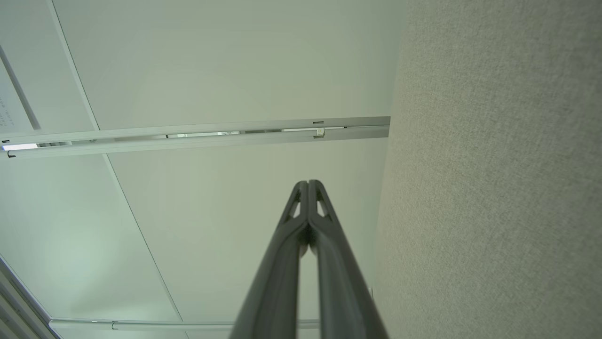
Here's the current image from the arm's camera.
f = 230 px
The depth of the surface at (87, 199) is 84.4 cm.
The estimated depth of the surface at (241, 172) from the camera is 79.6 cm.
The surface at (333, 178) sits 80.4 cm from the camera.
